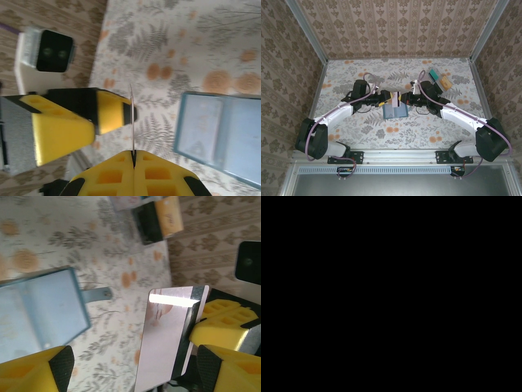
the pale credit card at (167, 334) side relative to gripper (left/right): right
the pale credit card at (167, 334) forward offset from the jaw tips along the tool axis (cm): 2.0
